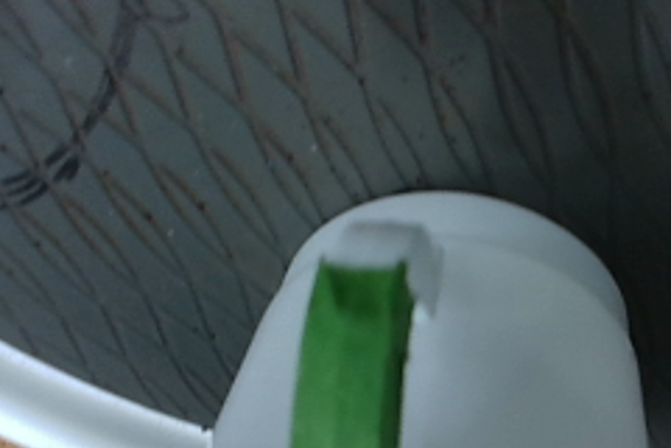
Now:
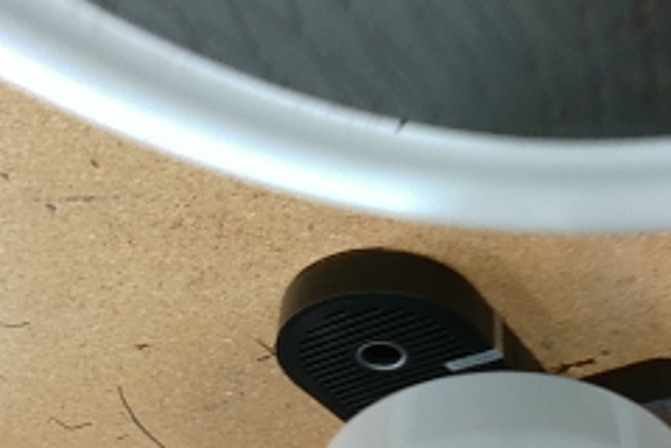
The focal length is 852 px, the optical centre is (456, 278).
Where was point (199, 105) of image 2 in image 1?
[26, 399]
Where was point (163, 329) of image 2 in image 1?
hidden
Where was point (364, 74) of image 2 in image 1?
[174, 392]
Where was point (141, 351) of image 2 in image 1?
hidden
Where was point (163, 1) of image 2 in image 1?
[7, 322]
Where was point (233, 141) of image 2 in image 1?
[50, 431]
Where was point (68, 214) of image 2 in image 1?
out of view
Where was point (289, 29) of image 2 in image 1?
[112, 355]
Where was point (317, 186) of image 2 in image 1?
out of view
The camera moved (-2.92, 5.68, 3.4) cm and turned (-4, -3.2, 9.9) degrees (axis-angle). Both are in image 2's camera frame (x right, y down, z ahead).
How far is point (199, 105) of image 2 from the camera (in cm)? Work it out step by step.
Match in image 1: (26, 399)
Lens distortion: small
With the camera's turn undone = (26, 399) rotated by (4, 3.2, -9.9) degrees = (109, 402)
Parallax in y = 402 - 105 = 297 px
Pixels from centre = 402 - 278 = 124 px
Depth = (focal length · move down - pixels from centre · move ahead) / parallax = (852 · 5.68 - 124 · 3.4) / 297 = (4839.36 - 421.6) / 297 = 4417.76 / 297 = 14.9 cm
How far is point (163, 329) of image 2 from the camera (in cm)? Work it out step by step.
Match in image 1: hidden, so can't triangulate
Depth ≈ 50.8 cm
